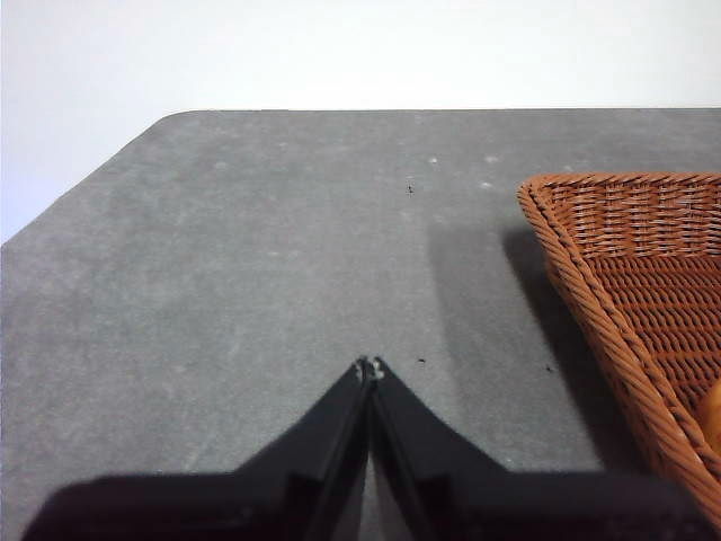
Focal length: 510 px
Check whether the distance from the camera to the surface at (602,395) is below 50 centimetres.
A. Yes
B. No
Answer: A.
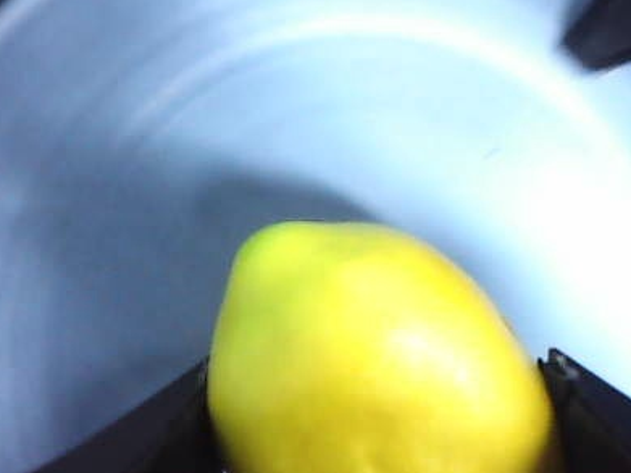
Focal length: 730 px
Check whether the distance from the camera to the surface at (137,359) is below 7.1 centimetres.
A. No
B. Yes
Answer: A.
